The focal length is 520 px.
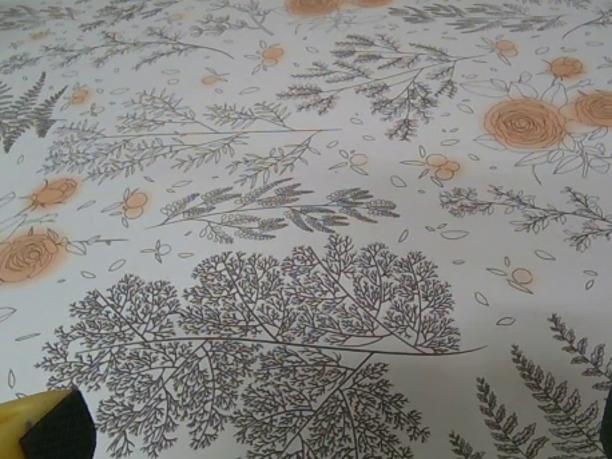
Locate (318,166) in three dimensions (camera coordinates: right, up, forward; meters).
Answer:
(0.006, 0.030, 0.251)

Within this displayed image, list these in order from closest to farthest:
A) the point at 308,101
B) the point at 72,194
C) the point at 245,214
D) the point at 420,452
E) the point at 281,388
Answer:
the point at 420,452, the point at 281,388, the point at 245,214, the point at 72,194, the point at 308,101

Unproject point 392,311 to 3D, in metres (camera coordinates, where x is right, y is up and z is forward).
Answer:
(0.033, -0.031, 0.195)

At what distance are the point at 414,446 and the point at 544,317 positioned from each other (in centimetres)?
6.7

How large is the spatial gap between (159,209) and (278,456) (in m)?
0.13

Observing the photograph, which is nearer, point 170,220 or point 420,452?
point 420,452

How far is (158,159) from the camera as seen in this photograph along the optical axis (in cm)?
27.0

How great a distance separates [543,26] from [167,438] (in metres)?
0.30

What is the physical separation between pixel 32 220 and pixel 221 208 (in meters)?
0.09

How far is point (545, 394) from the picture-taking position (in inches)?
6.59

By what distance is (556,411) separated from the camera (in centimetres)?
16.4

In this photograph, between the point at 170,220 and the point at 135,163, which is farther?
the point at 135,163

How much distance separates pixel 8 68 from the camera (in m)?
0.35

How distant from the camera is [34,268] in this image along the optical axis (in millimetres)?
234

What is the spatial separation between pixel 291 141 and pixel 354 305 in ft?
0.34

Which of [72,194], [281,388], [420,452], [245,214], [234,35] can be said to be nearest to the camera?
[420,452]

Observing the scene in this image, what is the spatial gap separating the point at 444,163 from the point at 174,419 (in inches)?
6.16

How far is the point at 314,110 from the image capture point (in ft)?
0.92

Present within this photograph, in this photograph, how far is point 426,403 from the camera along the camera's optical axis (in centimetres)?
17.2

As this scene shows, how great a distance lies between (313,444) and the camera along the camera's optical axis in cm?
16.9

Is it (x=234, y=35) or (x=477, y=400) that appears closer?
(x=477, y=400)

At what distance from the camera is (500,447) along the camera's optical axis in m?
0.16

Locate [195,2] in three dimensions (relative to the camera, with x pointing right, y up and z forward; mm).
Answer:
(-80, 165, 380)
